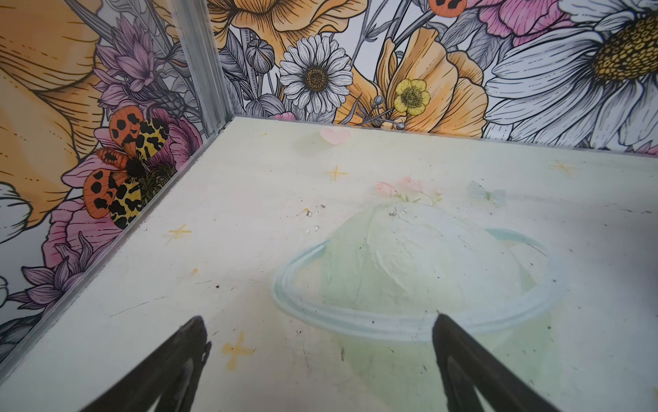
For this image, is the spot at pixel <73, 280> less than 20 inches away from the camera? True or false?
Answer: True.
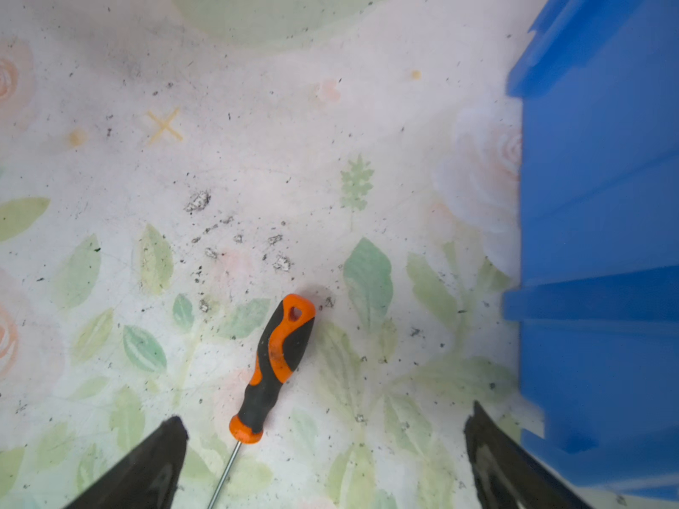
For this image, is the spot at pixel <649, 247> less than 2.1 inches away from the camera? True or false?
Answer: False.
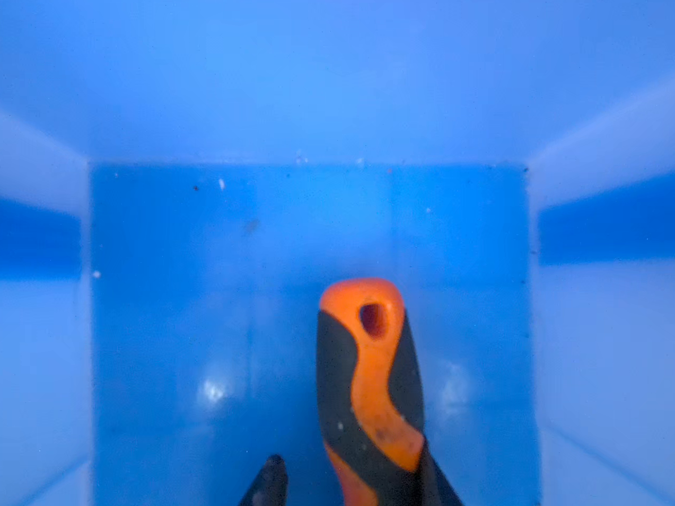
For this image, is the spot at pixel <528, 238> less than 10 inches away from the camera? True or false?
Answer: True.
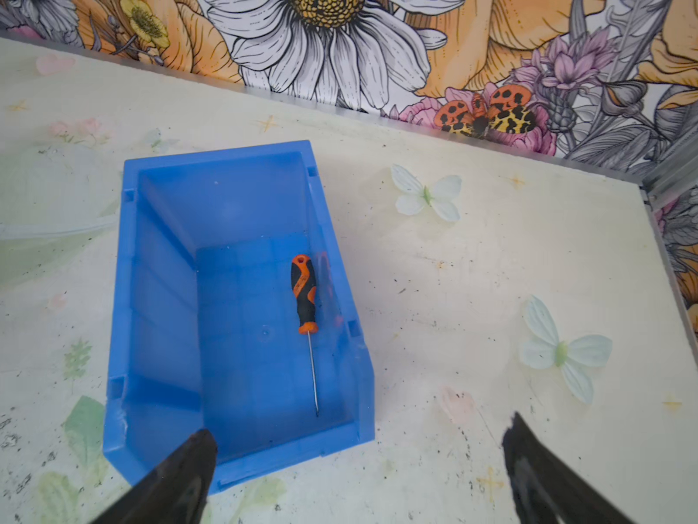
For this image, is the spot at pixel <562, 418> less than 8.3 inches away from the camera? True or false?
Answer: False.
